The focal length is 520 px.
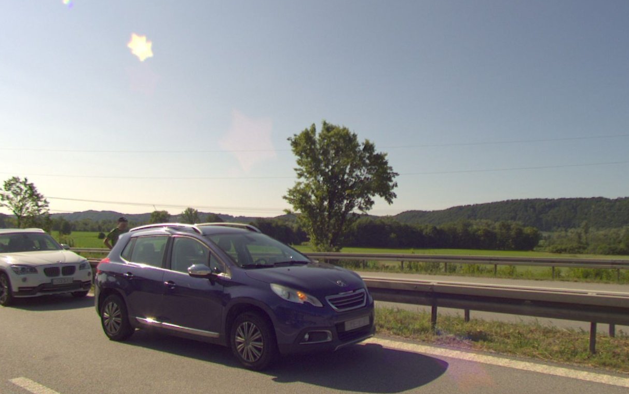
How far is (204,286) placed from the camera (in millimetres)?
5722

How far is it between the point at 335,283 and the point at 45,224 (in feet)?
217

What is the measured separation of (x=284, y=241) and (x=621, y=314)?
3.98 m

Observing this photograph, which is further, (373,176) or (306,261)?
(373,176)

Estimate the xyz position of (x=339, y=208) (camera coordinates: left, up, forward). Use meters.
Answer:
(-1.43, -0.63, 30.77)

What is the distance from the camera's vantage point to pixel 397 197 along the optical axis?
30.0 meters

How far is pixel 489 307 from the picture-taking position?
649cm

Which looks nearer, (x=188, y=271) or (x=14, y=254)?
(x=188, y=271)

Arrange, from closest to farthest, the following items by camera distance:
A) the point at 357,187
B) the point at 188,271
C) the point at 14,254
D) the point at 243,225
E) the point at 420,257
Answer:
the point at 188,271, the point at 243,225, the point at 14,254, the point at 420,257, the point at 357,187

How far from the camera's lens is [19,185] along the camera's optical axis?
6269cm

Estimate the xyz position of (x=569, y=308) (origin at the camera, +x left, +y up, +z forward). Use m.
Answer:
(-2.87, -1.22, 5.95)

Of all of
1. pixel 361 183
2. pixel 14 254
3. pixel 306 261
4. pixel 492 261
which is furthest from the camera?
pixel 361 183

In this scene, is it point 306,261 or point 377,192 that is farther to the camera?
point 377,192

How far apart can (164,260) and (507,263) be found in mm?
15624

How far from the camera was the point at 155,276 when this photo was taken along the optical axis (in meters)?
6.27

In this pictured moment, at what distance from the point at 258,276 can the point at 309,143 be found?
82.2 ft

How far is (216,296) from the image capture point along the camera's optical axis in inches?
220

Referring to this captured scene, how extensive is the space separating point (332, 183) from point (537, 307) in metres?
24.3

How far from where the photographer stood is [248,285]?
213 inches

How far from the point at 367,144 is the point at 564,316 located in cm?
2563

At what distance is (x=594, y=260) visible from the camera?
17.8m

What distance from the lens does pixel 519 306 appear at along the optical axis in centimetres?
630

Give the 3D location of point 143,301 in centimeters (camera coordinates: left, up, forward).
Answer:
(213, -127, 630)
